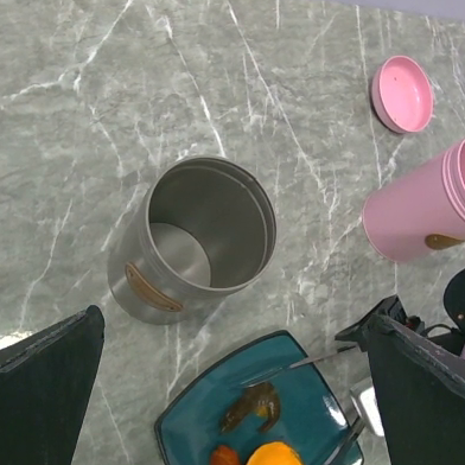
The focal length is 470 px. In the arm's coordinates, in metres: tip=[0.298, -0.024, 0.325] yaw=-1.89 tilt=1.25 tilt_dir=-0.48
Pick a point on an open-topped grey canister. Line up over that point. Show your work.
Open-topped grey canister: pixel (196, 234)
Spot straight below the gripper: (98, 388)
Gap right in the image ≈ 0.074 m
Gap up in the image ≈ 0.154 m
Image right, in the arm's axes = (cos(yaw), sin(yaw)) = (cos(-1.89), sin(-1.89)) = (-0.314, -0.949)
Image up, in the arm's axes = (-sin(yaw), cos(yaw)) = (0.949, -0.314)
Move = gap right · image right + gap up · image up = 0.074 · (-0.314, -0.949) + 0.154 · (0.949, -0.314) = (0.123, -0.119) m
New position = tip + move = (0.298, -0.024) + (0.123, -0.119) = (0.421, -0.143) m
Distance to move = √(0.123² + (-0.119)²) = 0.171 m
Lined up before the move (within 0.02 m)? 0.171 ≥ 0.02, so no
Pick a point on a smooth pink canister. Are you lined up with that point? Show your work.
Smooth pink canister: pixel (444, 198)
Spot straight below the gripper: (98, 388)
Gap right in the image ≈ 0.316 m
Gap up in the image ≈ 0.203 m
Image right, in the arm's axes = (cos(yaw), sin(yaw)) = (cos(-1.89), sin(-1.89)) = (-0.314, -0.949)
Image up, in the arm's axes = (-sin(yaw), cos(yaw)) = (0.949, -0.314)
Move = gap right · image right + gap up · image up = 0.316 · (-0.314, -0.949) + 0.203 · (0.949, -0.314) = (0.093, -0.364) m
New position = tip + move = (0.298, -0.024) + (0.093, -0.364) = (0.391, -0.388) m
Distance to move = √(0.093² + (-0.364)²) = 0.376 m
Lined up (within 0.02 m)? 0.376 ≥ 0.02, so no
